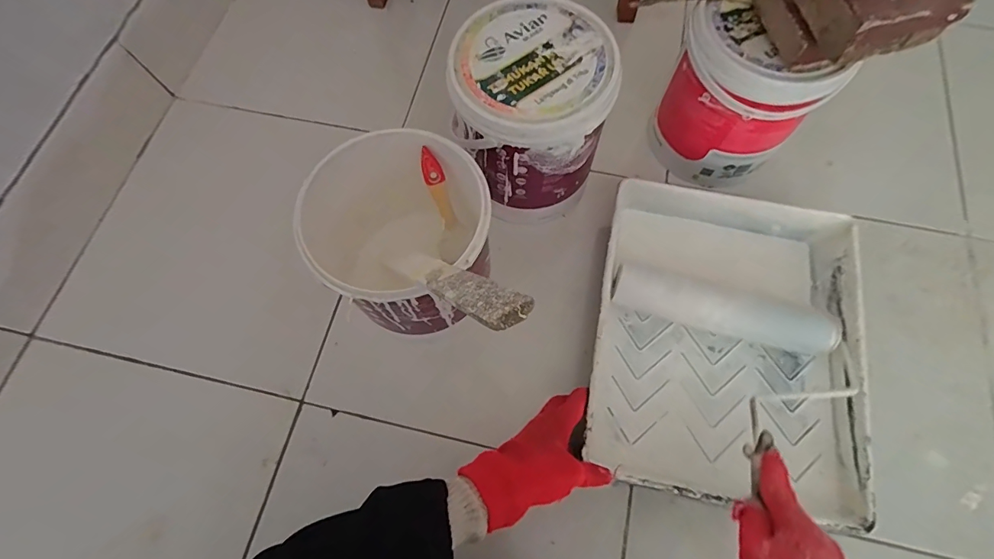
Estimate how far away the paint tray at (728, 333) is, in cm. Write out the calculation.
Opposite edges: (722, 193), (722, 502)
Real size ≈ 36.2 cm
Size in pixels = 502 − 193 = 309 px
Focal length ≈ 450 px
Distance = focal length × real size / size in pixels = 450 × 36.2 / 309 = 52.7 cm
